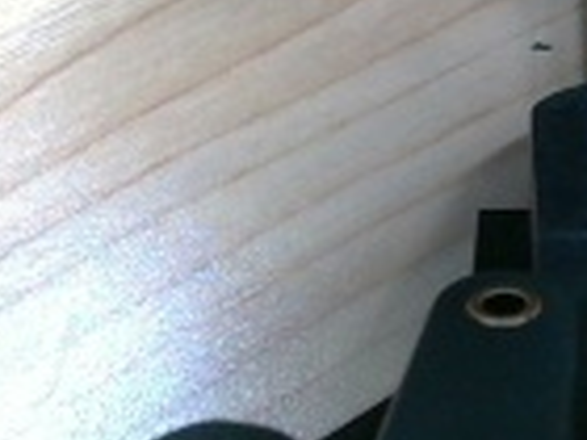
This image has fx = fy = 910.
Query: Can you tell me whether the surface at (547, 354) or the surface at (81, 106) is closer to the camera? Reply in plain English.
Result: The surface at (547, 354) is the nearer one.
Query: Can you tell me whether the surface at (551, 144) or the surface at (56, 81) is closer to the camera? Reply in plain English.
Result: The surface at (551, 144) is the nearer one.
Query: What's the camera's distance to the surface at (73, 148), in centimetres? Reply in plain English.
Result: Maybe 12.6 cm.
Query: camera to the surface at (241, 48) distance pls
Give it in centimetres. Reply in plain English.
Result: Estimated at 12.9 cm.
